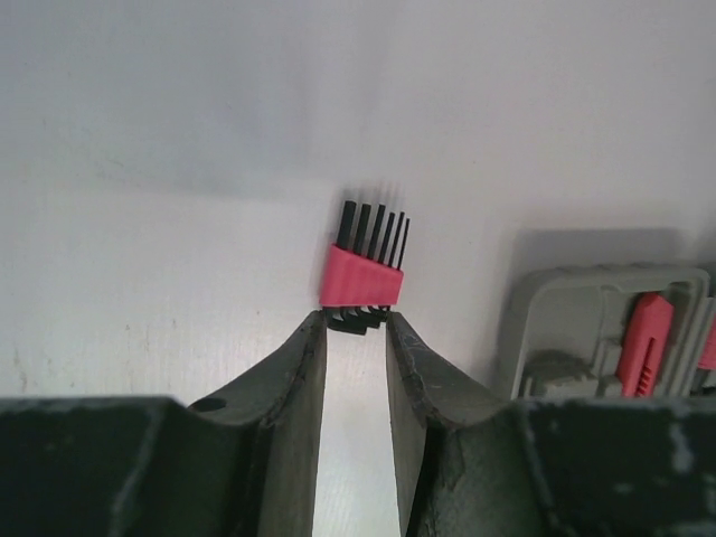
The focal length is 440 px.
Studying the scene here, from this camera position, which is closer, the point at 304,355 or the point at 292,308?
the point at 304,355

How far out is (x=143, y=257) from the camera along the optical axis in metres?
0.176

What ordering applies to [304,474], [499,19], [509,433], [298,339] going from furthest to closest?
[499,19] → [298,339] → [304,474] → [509,433]

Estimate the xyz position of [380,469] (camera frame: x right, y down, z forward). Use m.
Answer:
(0.011, 0.116, 0.252)

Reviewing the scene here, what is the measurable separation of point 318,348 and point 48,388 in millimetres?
143

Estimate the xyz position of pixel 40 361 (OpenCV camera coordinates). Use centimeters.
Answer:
(-13.3, 3.8, 17.8)

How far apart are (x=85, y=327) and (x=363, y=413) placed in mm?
139

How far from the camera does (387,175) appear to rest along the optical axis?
7.63 inches

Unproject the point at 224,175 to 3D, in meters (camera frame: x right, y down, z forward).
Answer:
(-0.055, -0.038, 0.174)

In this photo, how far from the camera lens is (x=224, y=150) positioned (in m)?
0.171

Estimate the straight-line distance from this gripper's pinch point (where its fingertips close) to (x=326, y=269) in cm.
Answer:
5.3

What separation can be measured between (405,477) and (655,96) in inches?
9.26

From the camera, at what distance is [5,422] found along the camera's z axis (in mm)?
34

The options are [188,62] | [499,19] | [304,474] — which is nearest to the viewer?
[304,474]

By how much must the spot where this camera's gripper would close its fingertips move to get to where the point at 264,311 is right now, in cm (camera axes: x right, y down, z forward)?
(-4.2, 0.1, 4.9)

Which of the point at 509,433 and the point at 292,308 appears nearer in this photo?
the point at 509,433

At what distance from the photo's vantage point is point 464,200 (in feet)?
0.686

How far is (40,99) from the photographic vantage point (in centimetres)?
14.9

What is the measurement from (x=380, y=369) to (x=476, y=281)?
0.068 m

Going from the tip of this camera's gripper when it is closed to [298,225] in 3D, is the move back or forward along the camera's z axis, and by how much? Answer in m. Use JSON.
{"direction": "forward", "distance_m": 0.041}

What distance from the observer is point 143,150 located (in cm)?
16.3

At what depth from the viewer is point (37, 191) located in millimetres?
158

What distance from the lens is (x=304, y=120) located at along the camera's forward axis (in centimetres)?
17.6

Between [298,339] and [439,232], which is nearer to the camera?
[298,339]

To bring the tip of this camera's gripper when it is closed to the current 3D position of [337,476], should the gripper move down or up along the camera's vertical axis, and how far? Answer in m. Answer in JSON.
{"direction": "down", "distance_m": 0.098}

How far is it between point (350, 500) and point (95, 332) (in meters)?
0.168

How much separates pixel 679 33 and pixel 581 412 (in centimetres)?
25.9
